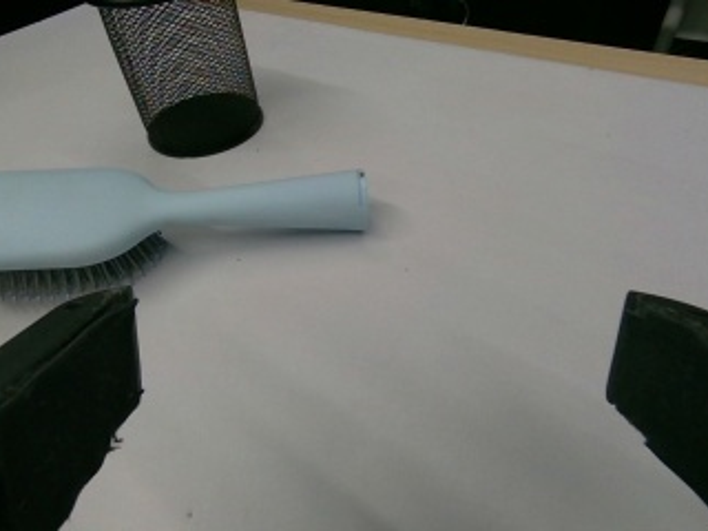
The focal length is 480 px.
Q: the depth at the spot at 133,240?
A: around 22 cm
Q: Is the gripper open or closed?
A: It's open.
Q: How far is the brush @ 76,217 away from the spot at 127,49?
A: around 12 cm
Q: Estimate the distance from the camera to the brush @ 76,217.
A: around 21 cm
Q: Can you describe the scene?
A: A light blue hairbrush with dark bristles lies on a white surface, with its handle pointing right. Behind it stands a black mesh container. Two dark gripper fingers show at the left and right edges.
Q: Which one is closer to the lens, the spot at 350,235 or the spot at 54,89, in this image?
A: the spot at 350,235
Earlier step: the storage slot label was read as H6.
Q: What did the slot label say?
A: The storage slot label said H6.
